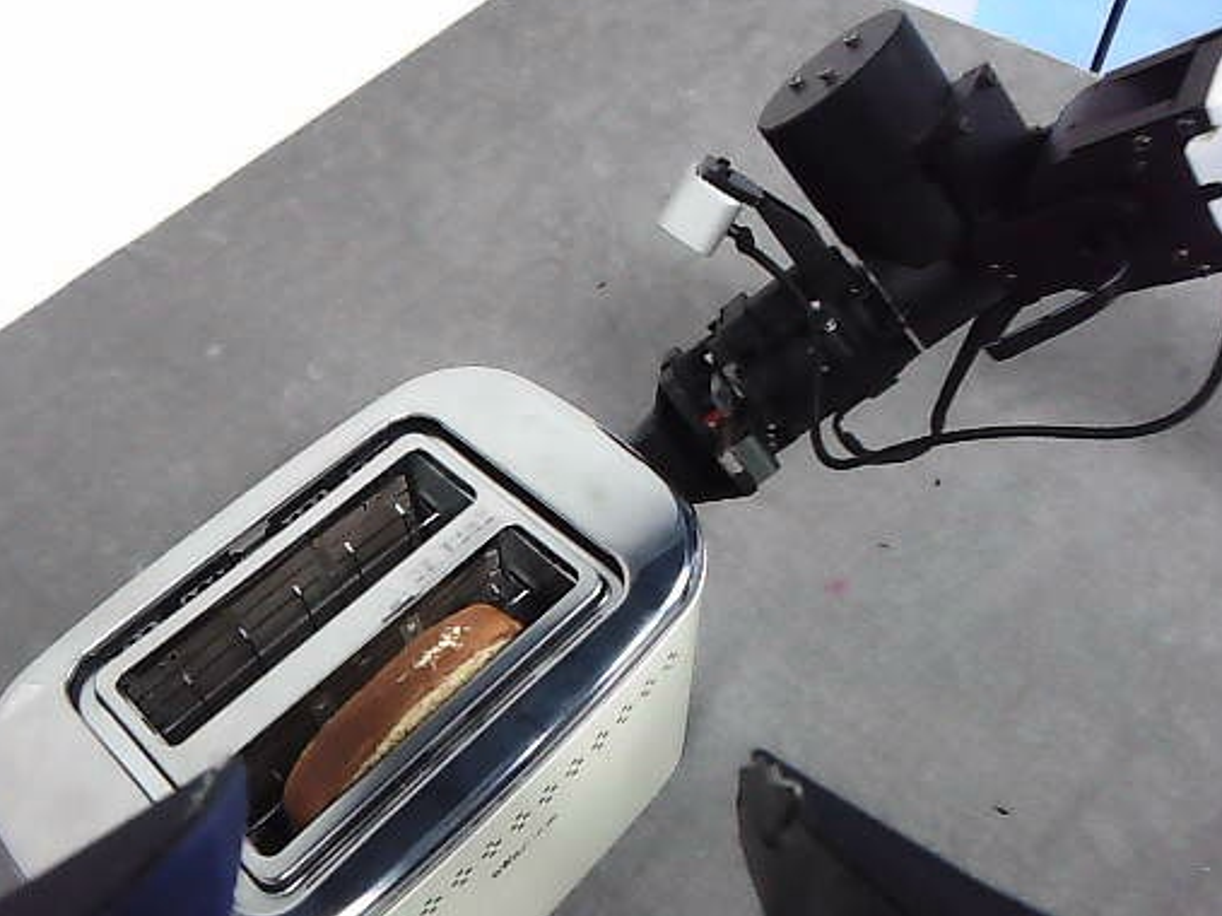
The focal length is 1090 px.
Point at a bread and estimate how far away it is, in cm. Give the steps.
Position in the image: (442, 659)
Endpoints: (284, 803), (497, 607)
Span in pixels = √((497 − 284)² + (803 − 607)²) = 289 px
Physical span ≈ 10.0 cm
Distance = focal length × physical span / span in pixels = 1090 × 10.0 / 289 = 37.7 cm
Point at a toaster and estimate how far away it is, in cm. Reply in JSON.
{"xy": [468, 490], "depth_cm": 41.0}
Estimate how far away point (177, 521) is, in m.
0.642
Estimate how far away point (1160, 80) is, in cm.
36.5
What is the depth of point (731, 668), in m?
0.555
